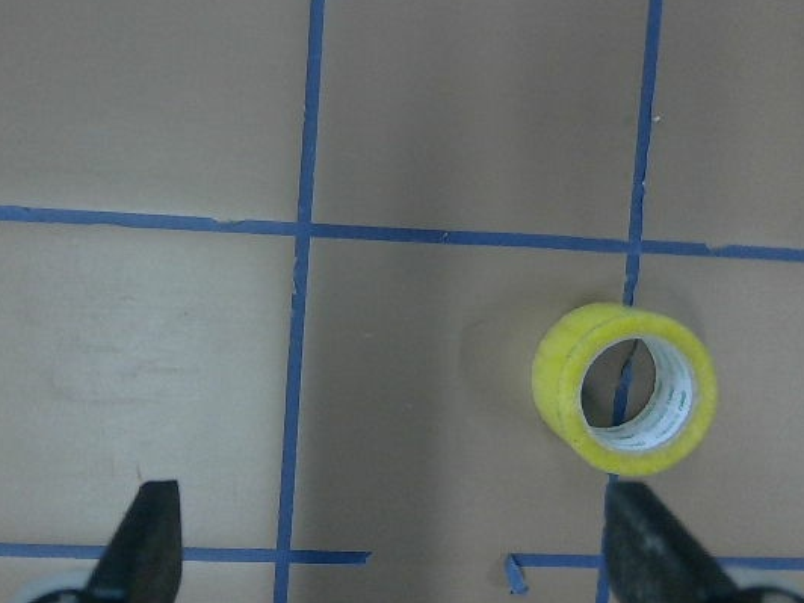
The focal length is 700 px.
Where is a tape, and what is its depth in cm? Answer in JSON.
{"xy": [670, 426], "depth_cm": 48.1}
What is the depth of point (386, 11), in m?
0.490
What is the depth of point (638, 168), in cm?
50.9
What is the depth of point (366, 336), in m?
0.502
